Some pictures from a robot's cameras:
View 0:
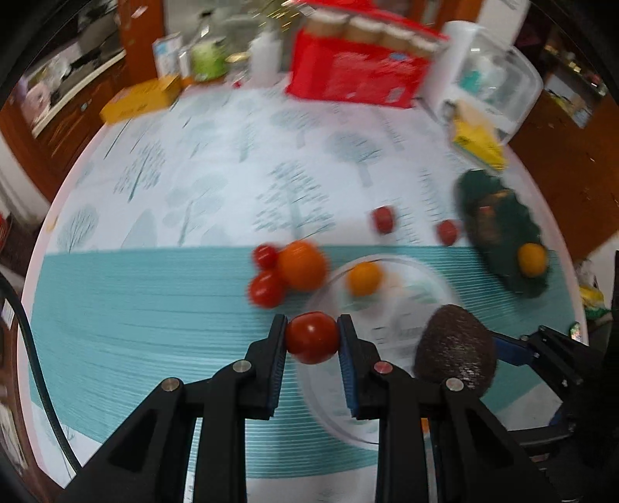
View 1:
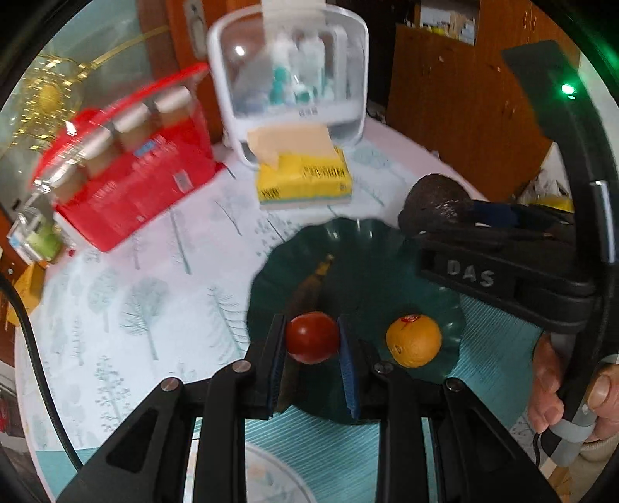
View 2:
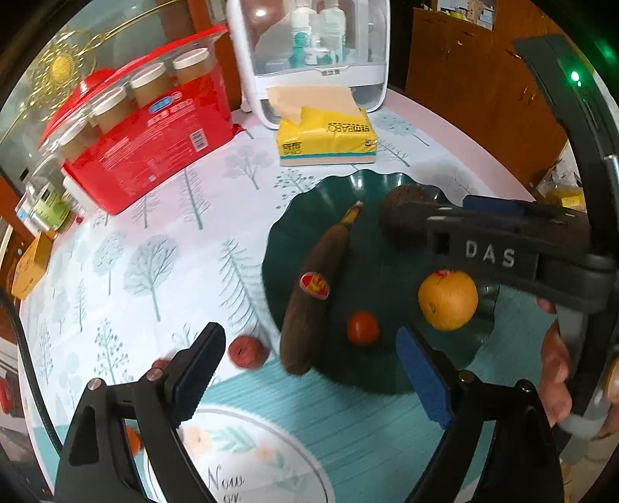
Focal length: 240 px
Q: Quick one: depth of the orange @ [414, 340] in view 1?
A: The depth is 19.1 centimeters.
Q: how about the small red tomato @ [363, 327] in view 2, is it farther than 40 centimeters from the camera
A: No.
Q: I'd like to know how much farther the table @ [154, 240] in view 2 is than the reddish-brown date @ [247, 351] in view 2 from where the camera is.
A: Something like 9.8 centimeters.
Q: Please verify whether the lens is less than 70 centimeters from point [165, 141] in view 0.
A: Yes.
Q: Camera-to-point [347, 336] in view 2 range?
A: Estimated at 19.3 centimeters.
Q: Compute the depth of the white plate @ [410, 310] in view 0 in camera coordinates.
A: Close to 22.7 centimeters.
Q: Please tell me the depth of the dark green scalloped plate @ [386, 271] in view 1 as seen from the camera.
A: Close to 27.4 centimeters.
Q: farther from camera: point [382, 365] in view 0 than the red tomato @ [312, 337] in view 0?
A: No.
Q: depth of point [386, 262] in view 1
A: Estimated at 28.0 centimeters.
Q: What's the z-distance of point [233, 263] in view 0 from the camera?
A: Roughly 22.7 centimeters.
